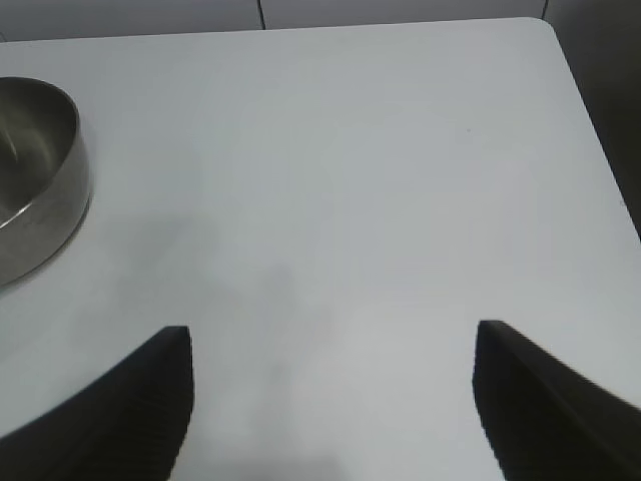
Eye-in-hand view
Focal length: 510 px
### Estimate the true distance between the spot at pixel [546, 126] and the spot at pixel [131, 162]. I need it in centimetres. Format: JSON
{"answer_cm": 38.6}

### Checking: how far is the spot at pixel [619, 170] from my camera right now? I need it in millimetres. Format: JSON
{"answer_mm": 578}

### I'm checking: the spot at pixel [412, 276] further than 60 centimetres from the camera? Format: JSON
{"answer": false}

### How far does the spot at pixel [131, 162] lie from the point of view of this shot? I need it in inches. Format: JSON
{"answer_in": 18.9}

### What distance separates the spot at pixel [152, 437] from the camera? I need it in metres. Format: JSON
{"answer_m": 0.097}

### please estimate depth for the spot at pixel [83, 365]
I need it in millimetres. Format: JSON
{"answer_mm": 362}

